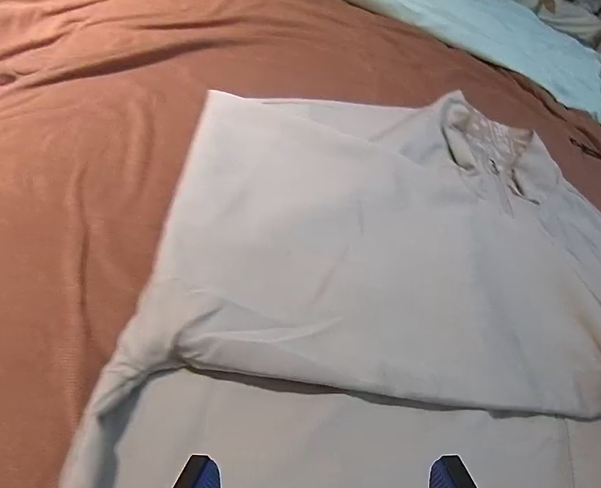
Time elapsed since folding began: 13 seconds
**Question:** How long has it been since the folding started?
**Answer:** 13 seconds

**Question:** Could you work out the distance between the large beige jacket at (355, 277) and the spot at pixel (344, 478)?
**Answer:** about 14.1 centimeters

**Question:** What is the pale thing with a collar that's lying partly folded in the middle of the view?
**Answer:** It is a garment that looks like a light jacket or shirt.

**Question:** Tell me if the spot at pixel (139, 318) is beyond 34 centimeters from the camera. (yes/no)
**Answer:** no

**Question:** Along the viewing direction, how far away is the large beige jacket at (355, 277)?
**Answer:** about 31.5 centimeters

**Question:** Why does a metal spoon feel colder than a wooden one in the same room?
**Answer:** Metal conducts heat away from your hand faster than wood does.

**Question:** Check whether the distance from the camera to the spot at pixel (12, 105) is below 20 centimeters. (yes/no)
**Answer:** no

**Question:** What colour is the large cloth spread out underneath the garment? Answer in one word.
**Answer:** Brown

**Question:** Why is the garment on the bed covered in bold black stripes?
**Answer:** The garment isn't striped; it is a plain, pale colour.

